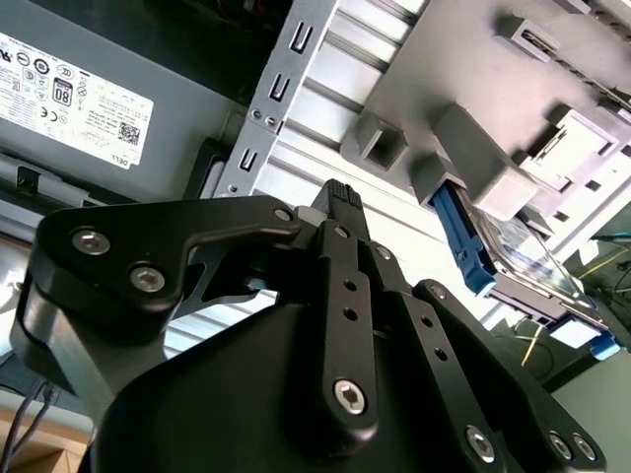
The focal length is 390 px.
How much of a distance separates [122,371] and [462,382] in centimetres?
6.5

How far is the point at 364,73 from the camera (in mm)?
327

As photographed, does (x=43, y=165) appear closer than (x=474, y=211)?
Yes

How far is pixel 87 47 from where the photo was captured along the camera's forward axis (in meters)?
0.176

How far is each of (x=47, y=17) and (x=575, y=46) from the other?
1.152 ft

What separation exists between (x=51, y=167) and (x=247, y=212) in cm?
16.4

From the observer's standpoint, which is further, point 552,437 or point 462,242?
point 462,242

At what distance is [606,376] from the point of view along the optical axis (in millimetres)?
1597

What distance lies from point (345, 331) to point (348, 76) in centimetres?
29.4

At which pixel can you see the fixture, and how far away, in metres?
(473,147), 0.264 metres

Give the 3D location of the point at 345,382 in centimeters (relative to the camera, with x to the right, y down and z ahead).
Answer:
(0.5, 2.5, 6.7)

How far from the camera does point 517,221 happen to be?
341 millimetres

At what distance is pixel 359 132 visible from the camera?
0.347 m

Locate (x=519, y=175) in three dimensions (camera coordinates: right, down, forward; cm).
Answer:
(11.4, -3.3, 21.6)

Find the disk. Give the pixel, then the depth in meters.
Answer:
(517, 252), 0.278 meters

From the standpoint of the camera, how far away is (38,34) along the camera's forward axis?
0.174 meters

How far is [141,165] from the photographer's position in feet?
0.679

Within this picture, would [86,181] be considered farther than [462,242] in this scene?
No

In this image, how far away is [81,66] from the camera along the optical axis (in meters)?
0.181
